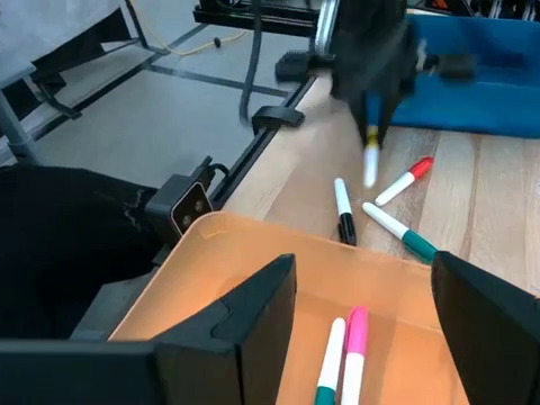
1. the depth at the green-capped marker located at (332,361)? Use m. Answer in a sentence.
The camera is 0.246 metres from the green-capped marker located at (332,361).
2. left/right + up/down from the gripper's centerline to the green-capped marker located at (332,361)
Use m. Reply in plain English.
0.006 metres to the left and 0.131 metres down to line up with the green-capped marker located at (332,361).
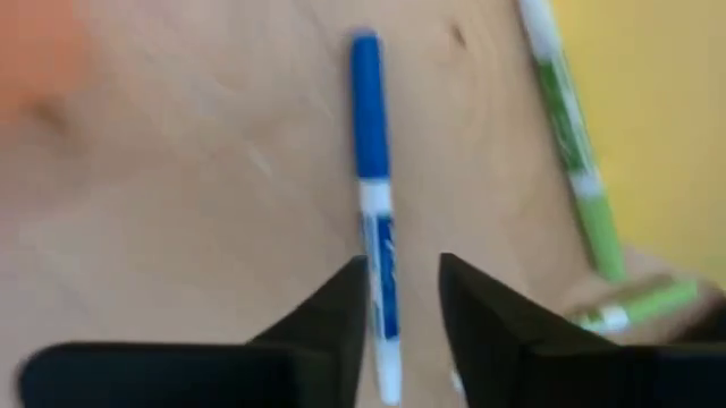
3. the depth at the blue-capped marker located at (369,170)? Use m. Answer in a sentence.
The camera is 0.130 metres from the blue-capped marker located at (369,170).
4. left/right + up/down from the gripper's centerline to the blue-capped marker located at (369,170)
Use m. Reply in plain English.
0.009 metres to the left and 0.022 metres up to line up with the blue-capped marker located at (369,170).
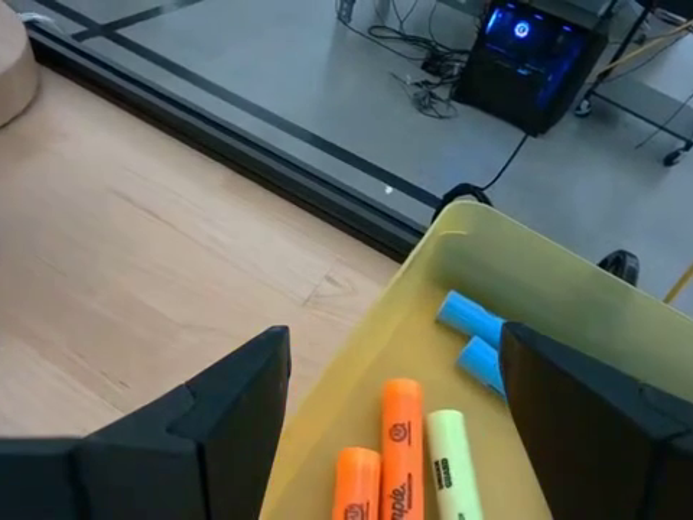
5. the depth at the yellow tray located at (562,289)? Use m. Answer in a sentence.
The camera is 0.240 metres from the yellow tray located at (562,289).
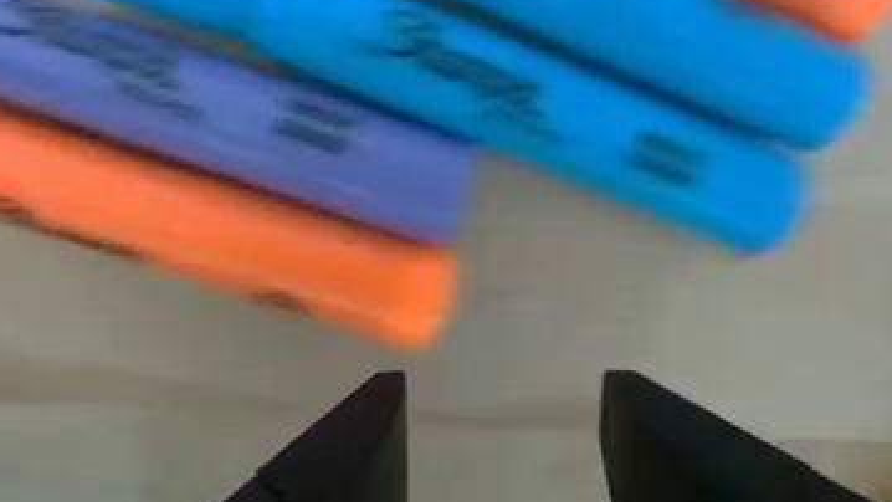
6. the depth at the orange marker? Use m. Tell me briefly.
The camera is 0.124 metres from the orange marker.
